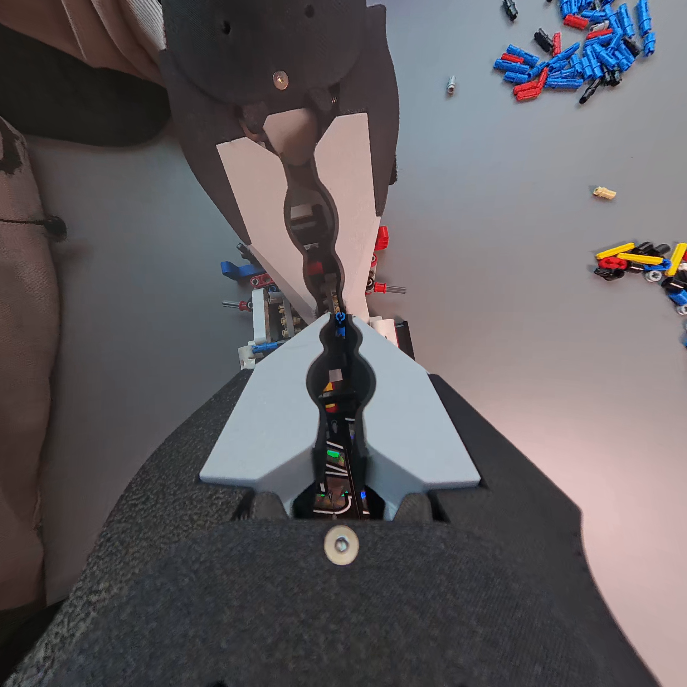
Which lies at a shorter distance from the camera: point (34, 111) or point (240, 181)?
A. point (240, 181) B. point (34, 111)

A.

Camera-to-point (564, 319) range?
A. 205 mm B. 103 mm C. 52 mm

A.

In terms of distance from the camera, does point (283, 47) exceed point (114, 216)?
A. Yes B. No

B.

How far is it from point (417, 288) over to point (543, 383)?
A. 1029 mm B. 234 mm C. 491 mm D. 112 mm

D.

